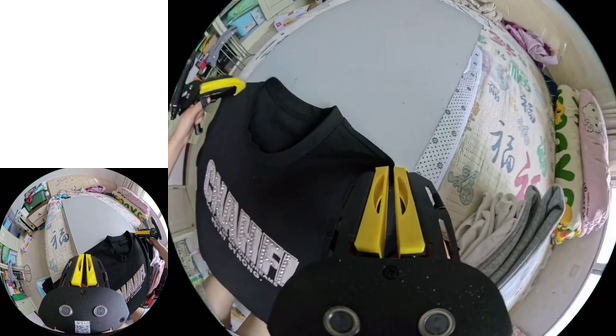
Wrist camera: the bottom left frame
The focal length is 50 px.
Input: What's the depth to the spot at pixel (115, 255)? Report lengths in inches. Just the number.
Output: 7.1
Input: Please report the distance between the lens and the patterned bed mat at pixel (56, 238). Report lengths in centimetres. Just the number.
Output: 23.1
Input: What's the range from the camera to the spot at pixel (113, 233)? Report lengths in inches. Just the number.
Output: 8.5
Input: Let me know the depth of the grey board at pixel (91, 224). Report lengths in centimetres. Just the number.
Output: 23.0
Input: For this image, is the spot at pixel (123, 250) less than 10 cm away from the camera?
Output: no
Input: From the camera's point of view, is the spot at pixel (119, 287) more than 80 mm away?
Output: yes
